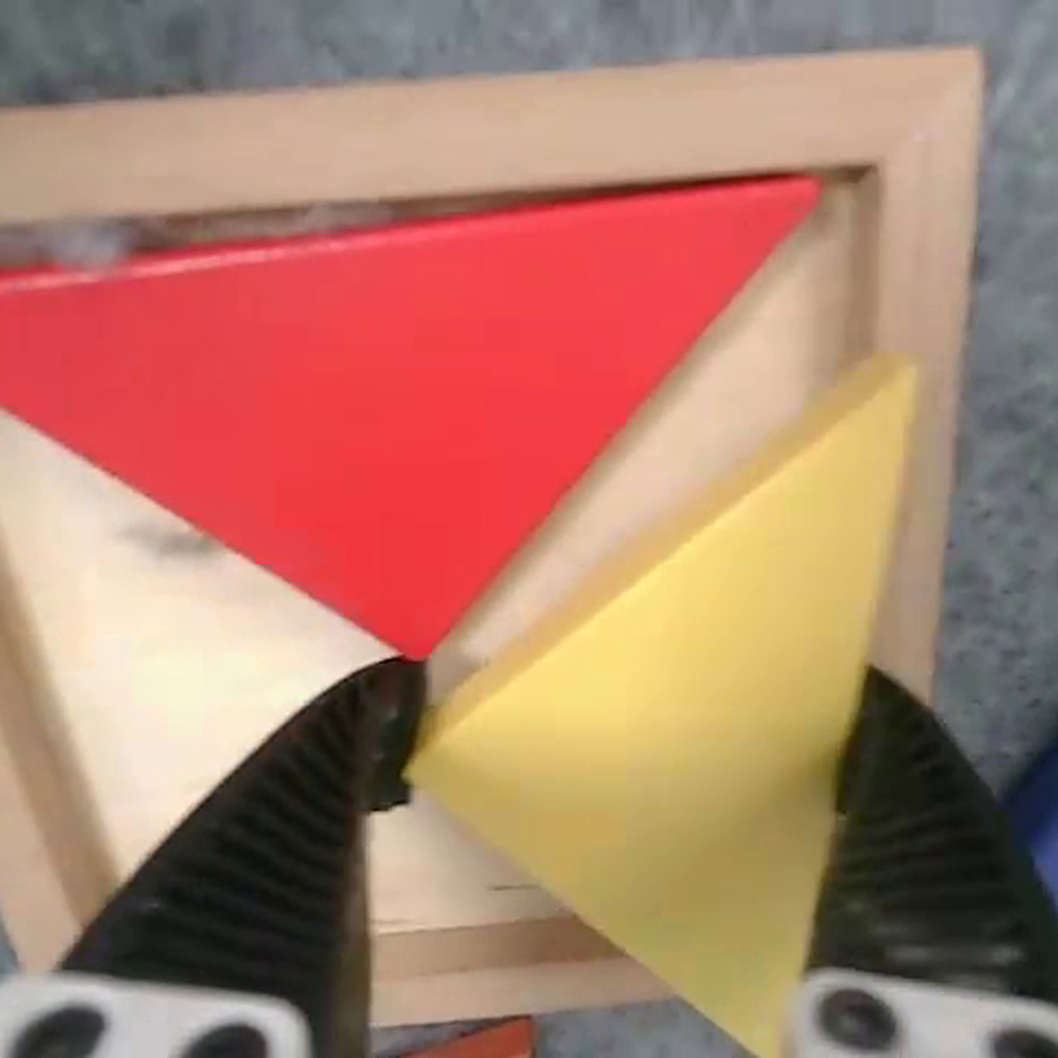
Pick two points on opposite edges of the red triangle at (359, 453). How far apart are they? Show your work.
Real span ≈ 4.5 cm
Edges: (333, 235), (381, 637)
Apparent span = √((381 − 333)² + (637 − 235)²) = 405 px
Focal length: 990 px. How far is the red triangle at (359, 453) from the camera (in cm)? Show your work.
Distance from the camera = focal length × real span ÷ apparent span = 990 × 4.5 ÷ 405 = 11.0 cm
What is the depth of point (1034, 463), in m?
0.123
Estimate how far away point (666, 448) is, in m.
0.116
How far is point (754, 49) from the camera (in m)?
0.103
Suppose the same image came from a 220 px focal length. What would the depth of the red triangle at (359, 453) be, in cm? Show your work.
Distance from the camera = focal length × real span ÷ apparent span = 220 × 4.5 ÷ 405 = 2.4 cm
